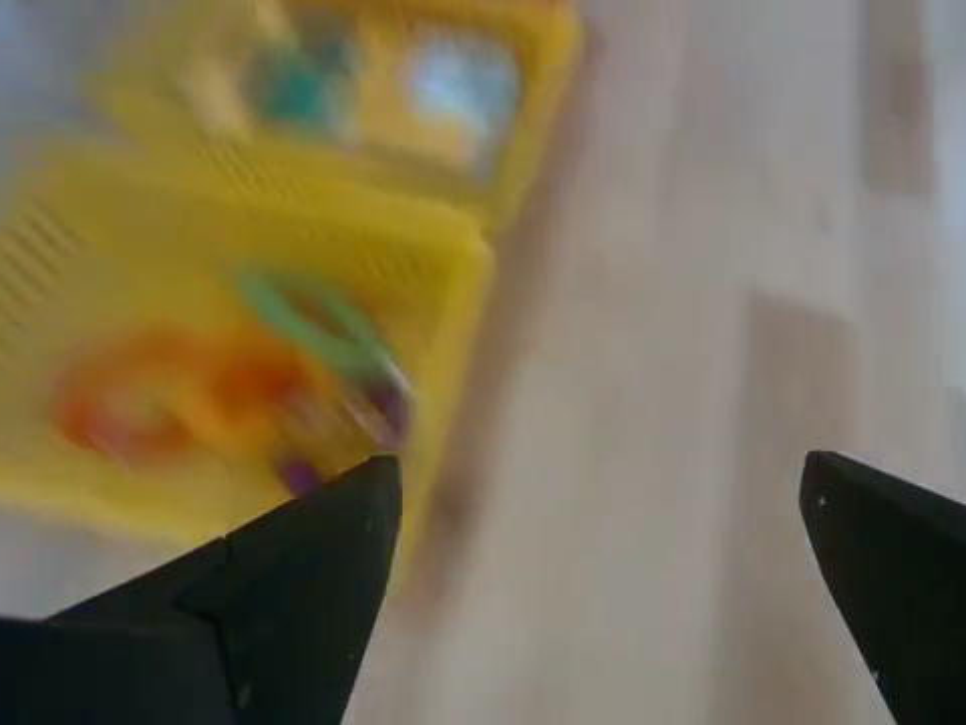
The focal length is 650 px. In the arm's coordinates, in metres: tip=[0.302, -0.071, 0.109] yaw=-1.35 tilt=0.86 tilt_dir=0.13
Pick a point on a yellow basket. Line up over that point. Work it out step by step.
Yellow basket: pixel (101, 258)
Where the gripper would land: (547, 603)
Gap right in the picture ~ -0.168 m
Gap up in the picture ~ 0.116 m
Picture right, in the arm's axes = (cos(yaw), sin(yaw)) = (cos(-1.35), sin(-1.35)) = (0.219, -0.976)
Picture up, in the arm's axes = (-sin(yaw), cos(yaw)) = (0.976, 0.219)
Move = gap right * picture right + gap up * picture up = -0.168 * (0.219, -0.976) + 0.116 * (0.976, 0.219) = (0.076, 0.189) m
Goal = tip + move = (0.302, -0.071) + (0.076, 0.189) = (0.378, 0.118) m
Distance to move = sqrt(0.076**2 + 0.189**2) = 0.204 m
Lined up before the move (within 0.02 m)? 0.204 >= 0.02, so no
